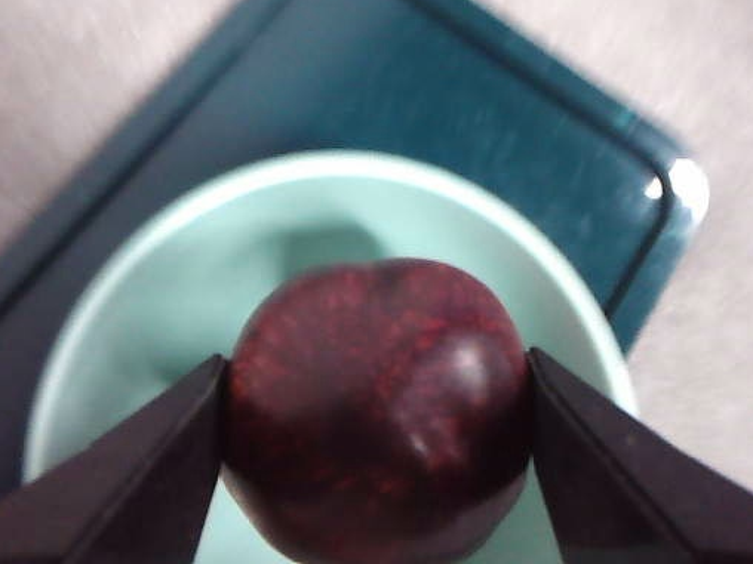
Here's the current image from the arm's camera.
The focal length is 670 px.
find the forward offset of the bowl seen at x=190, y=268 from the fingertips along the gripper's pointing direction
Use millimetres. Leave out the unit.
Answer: 38
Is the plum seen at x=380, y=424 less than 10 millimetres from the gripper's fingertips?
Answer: No
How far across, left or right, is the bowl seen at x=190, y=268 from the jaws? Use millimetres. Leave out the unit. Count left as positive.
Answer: 45
